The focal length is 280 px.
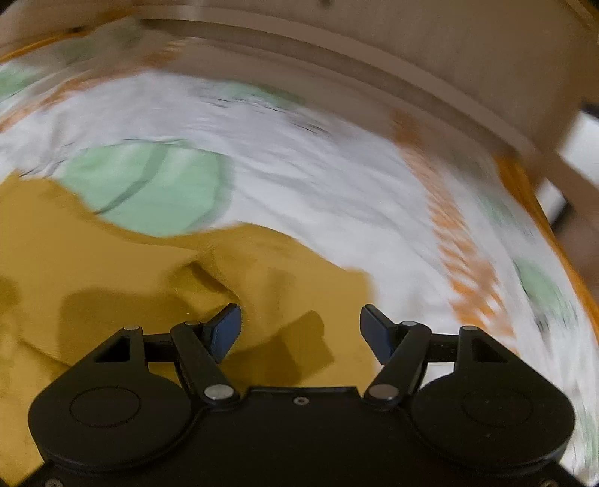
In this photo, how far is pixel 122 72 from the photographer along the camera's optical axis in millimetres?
527

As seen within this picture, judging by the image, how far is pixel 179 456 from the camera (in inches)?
1.42

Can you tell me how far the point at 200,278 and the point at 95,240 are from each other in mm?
96

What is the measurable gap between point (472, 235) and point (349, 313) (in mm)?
306

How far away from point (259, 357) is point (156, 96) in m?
0.543

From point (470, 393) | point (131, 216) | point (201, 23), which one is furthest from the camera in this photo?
point (201, 23)

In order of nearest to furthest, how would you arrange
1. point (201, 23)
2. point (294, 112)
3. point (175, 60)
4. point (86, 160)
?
point (86, 160), point (294, 112), point (175, 60), point (201, 23)

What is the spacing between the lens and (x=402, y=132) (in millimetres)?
675

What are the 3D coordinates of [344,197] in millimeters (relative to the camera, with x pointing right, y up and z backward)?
(49, 57, -326)

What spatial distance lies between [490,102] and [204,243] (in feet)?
3.417

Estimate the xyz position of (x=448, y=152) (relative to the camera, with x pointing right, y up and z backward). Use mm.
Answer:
(418, 268, -693)

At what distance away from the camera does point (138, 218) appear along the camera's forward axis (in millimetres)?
219

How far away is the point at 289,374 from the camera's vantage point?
15.0 centimetres

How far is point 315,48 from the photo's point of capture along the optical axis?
0.772 m

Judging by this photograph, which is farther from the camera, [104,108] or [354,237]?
[104,108]

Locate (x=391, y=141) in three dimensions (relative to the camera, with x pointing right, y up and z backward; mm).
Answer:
(209, 246, -604)

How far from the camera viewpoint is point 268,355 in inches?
6.10

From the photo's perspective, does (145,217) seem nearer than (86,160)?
Yes

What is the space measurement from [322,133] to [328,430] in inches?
20.10

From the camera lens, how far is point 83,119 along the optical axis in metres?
0.317

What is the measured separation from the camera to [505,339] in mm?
224

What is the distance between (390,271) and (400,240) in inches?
2.12

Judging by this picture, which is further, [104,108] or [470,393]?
[104,108]
